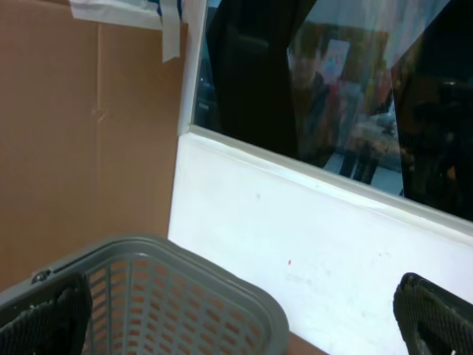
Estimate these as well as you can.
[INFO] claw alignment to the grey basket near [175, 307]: Left: 0.101m, then down: 0.329m
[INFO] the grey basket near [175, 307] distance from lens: 0.499m
